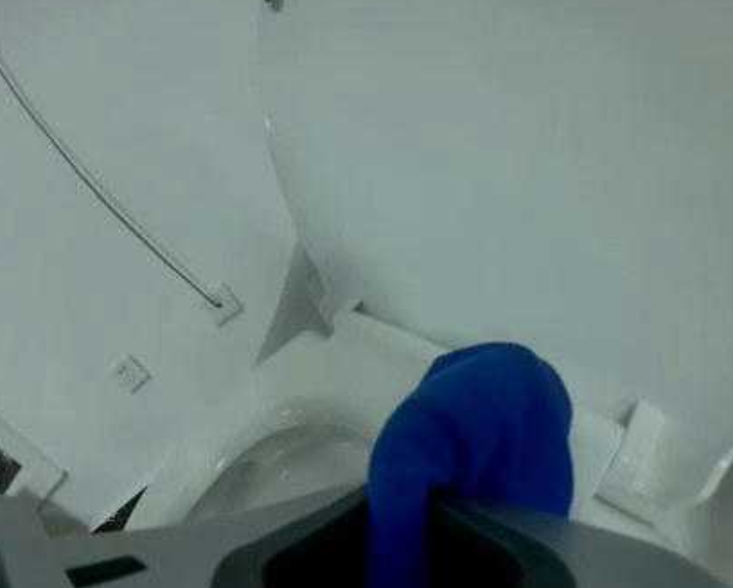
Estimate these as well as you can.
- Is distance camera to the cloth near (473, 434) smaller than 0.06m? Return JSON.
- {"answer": false}
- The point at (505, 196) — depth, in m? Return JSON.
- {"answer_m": 0.113}
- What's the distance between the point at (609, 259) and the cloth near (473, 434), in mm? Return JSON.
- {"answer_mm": 86}
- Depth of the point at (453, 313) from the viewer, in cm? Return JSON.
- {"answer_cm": 16.8}
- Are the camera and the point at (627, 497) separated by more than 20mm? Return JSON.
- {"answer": true}
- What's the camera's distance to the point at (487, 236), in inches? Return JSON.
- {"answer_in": 5.1}
